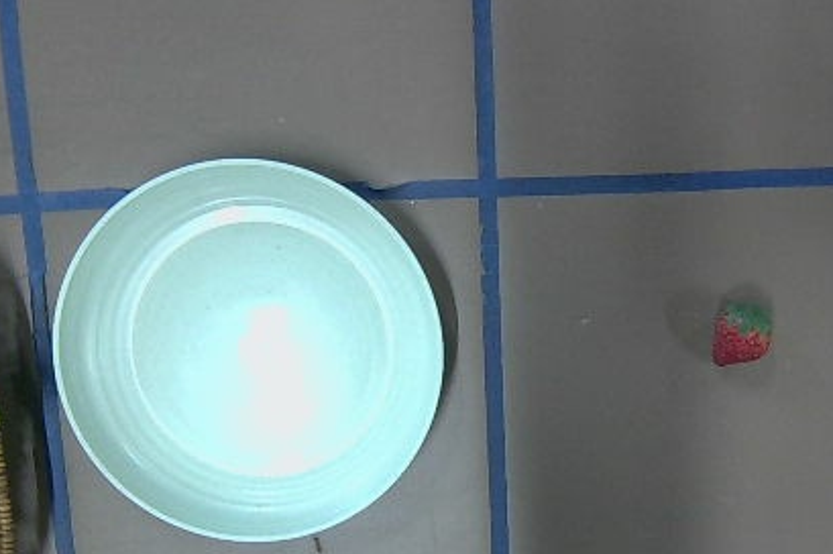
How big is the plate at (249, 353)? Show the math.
True span ≈ 19.5 cm
Edges: (53, 350), (442, 350)
Span in pixels = 442 − 53 = 389 px
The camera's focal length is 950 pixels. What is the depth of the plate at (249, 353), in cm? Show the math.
Distance = focal length × true span ÷ span in pixels = 950 × 19.5 ÷ 389 = 47.6 cm
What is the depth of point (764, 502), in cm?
54.3
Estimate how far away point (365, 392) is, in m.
0.51
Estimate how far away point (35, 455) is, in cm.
51.2
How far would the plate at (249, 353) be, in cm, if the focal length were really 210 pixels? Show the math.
Distance = focal length × true span ÷ span in pixels = 210 × 19.5 ÷ 389 = 10.5 cm
